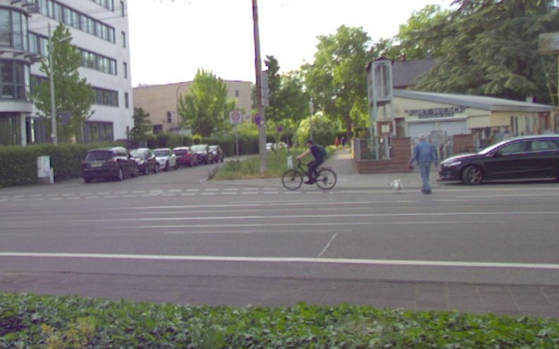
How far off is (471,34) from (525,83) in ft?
45.4

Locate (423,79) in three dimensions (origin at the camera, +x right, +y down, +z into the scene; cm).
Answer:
(1495, -1014, 8199)

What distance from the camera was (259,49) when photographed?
102 feet

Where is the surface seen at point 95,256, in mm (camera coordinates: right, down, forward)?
(-2989, 1325, 11192)

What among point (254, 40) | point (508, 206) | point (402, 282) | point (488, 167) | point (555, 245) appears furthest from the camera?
point (254, 40)

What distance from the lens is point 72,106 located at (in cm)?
3916

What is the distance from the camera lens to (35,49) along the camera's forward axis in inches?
1956

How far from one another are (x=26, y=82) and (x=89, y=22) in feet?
72.9

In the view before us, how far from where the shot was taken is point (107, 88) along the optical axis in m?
65.3

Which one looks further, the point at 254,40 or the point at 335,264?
the point at 254,40

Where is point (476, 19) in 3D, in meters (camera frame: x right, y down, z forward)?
(19.08, -15.30, 77.22)

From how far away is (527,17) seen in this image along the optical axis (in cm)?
8193

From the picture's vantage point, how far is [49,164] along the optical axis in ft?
109

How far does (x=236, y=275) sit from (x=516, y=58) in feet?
254

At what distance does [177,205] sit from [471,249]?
1065cm

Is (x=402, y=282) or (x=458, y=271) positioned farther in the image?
(x=458, y=271)

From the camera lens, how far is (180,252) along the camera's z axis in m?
11.6

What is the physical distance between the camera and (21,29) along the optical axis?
133 ft

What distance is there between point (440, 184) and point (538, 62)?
51.7m

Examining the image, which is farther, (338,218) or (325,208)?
(325,208)

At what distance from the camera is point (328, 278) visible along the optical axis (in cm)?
917

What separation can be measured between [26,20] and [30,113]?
5769 millimetres

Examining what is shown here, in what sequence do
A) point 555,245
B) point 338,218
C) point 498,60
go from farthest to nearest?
point 498,60 → point 338,218 → point 555,245
